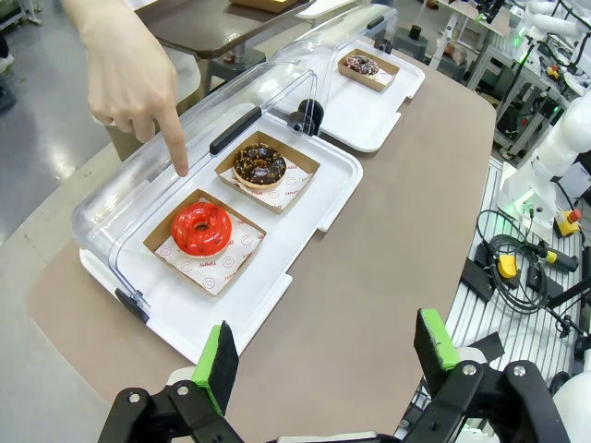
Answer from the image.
Length of the straight line joining the chocolate donut near column 259, row 166 and the white tray near column 183, row 313, in inches? Just the number.
Answer:
10.9
is the chocolate donut near column 259, row 166 thinner than 2 inches across
Reply YES or NO.
Answer:
NO
Can I get the width of the red-glazed donut near column 201, row 226, in inches? Just the number.
Answer:
3.6
